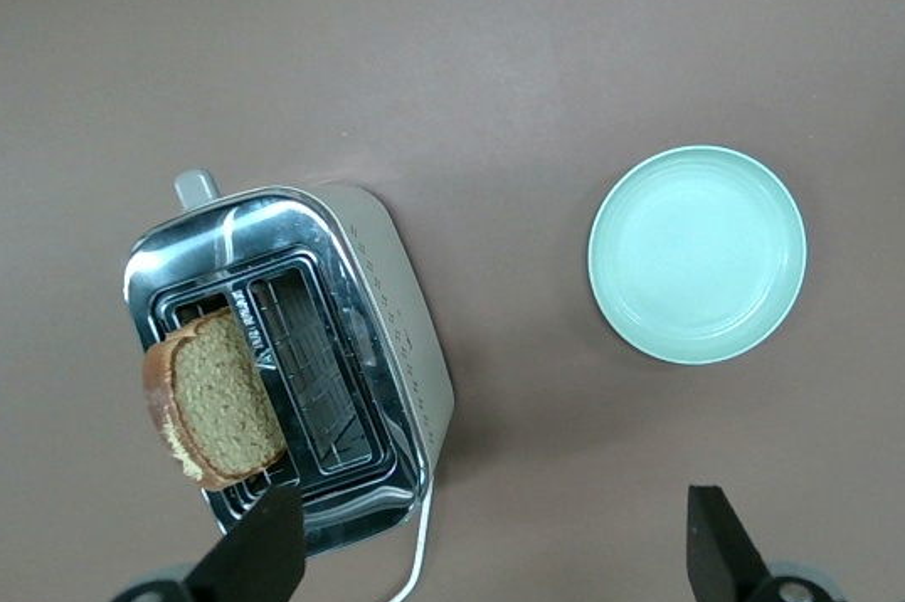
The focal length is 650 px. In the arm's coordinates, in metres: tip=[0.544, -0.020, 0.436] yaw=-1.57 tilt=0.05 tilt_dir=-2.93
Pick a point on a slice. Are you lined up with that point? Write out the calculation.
Slice: at (209, 406)
Where the gripper would land: (522, 255)
Offset right in the image ≈ -0.192 m
Offset up in the image ≈ -0.061 m
Image right, in the arm's axes = (cos(yaw), sin(yaw)) = (cos(-1.57), sin(-1.57)) = (0.001, -1.000)
Image up, in the arm's axes = (-sin(yaw), cos(yaw)) = (1.000, 0.001)
Move = offset right × image right + offset up × image up = -0.192 × (0.001, -1.000) + (-0.061) × (1.000, 0.001) = (-0.061, 0.192) m
Goal = tip + move = (0.544, -0.020) + (-0.061, 0.192) = (0.483, 0.172) m
Length of the move = √((-0.061)² + 0.192²) = 0.201 m
Lined up (within 0.02 m)? 0.201 ≥ 0.02, so no
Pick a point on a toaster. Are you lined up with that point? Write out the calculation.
Toaster: at (310, 269)
Where the gripper would land: (522, 255)
Offset right in the image ≈ -0.134 m
Offset up in the image ≈ 0.019 m (as if seen from straight overhead; perspective puts the point's pixel below the landing spot)
Image right, in the arm's axes = (cos(yaw), sin(yaw)) = (cos(-1.57), sin(-1.57)) = (0.001, -1.000)
Image up, in the arm's axes = (-sin(yaw), cos(yaw)) = (1.000, 0.001)
Move = offset right × image right + offset up × image up = -0.134 × (0.001, -1.000) + 0.019 × (1.000, 0.001) = (0.019, 0.134) m
Goal = tip + move = (0.544, -0.020) + (0.019, 0.134) = (0.563, 0.114) m
Length of the move = √(0.019² + 0.134²) = 0.135 m
Lined up (within 0.02 m)? 0.135 ≥ 0.02, so no
